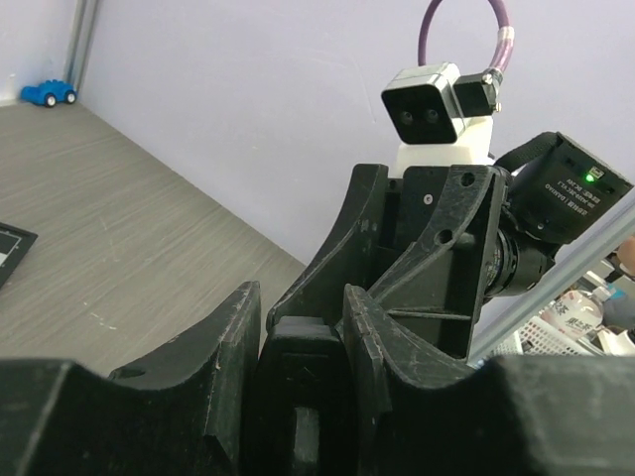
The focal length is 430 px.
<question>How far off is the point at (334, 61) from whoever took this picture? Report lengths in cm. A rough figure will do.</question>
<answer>I'd estimate 73 centimeters.</answer>
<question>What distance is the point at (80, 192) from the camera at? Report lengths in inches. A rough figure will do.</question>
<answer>Estimated at 28 inches.</answer>
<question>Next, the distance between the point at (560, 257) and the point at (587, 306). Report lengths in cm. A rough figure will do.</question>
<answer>Just about 37 centimeters.</answer>
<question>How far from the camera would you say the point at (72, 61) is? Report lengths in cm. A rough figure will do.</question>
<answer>Estimated at 88 centimeters.</answer>
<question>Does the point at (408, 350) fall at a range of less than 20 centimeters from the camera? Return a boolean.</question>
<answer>true</answer>
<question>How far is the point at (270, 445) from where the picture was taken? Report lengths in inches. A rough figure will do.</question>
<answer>Estimated at 4 inches.</answer>
